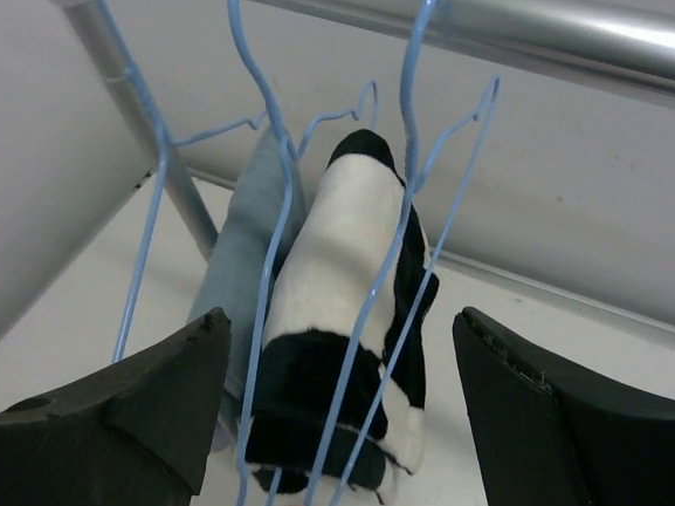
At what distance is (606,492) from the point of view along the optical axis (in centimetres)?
6.3

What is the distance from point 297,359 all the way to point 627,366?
50.2 centimetres

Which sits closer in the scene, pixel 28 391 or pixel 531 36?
pixel 531 36

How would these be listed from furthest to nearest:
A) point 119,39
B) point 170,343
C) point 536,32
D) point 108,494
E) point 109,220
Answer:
point 109,220, point 119,39, point 536,32, point 170,343, point 108,494

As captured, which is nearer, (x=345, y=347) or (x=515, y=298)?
(x=345, y=347)

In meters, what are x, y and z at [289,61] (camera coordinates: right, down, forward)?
(-0.061, -0.242, 0.577)

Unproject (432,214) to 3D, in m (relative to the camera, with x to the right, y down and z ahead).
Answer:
(0.142, -0.057, 0.687)

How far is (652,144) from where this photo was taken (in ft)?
1.482

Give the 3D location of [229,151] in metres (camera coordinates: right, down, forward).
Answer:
(-0.179, -0.169, 0.768)

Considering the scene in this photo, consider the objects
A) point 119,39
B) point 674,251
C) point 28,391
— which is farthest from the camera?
point 28,391

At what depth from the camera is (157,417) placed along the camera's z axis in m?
0.091

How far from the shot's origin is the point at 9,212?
0.714 meters

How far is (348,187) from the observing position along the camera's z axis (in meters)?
0.346

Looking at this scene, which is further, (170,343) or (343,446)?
(343,446)

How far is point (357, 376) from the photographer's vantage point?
0.280 m

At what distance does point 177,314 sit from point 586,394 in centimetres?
65.5

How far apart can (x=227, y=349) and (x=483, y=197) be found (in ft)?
1.744

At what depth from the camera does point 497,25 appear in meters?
0.135

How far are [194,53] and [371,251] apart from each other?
45.8cm

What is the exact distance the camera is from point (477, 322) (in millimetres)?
124

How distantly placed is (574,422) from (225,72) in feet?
2.135

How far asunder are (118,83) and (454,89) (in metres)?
0.368

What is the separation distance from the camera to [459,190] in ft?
2.023
